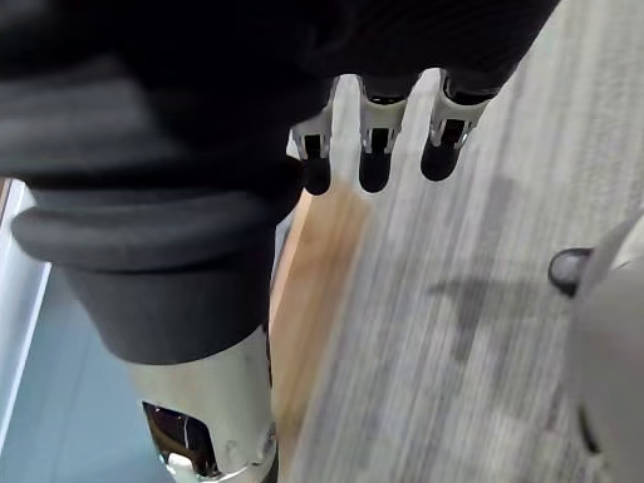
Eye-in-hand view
Operator: Are the camera and the grey carpet located at (452, 374) separated by more than 400 millimetres? True or false?
Robot: true
Operator: Find the real distance, not the image one, between the grey carpet located at (452, 374) and point (493, 242). Use a full sentence.
Robot: The distance of the grey carpet located at (452, 374) from point (493, 242) is about 208 millimetres.
Operator: Where along the depth axis is point (314, 429), counting from the camera? Use a full sentence.
Robot: The image puts point (314, 429) at a depth of 640 millimetres.
Operator: the depth at point (139, 320)? Use a full sentence.
Robot: Seen from the camera, point (139, 320) lies at a depth of 54 millimetres.
